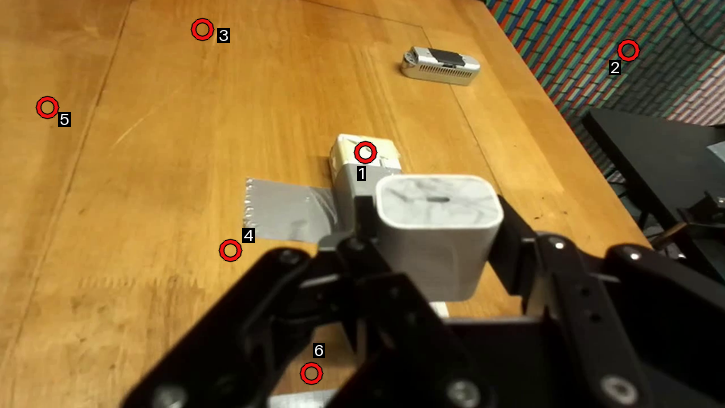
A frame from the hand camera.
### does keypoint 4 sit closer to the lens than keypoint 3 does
Yes.

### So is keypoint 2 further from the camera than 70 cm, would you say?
Yes.

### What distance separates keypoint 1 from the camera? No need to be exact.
29 cm.

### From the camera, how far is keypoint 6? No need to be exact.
21 cm.

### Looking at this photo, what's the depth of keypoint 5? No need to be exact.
27 cm.

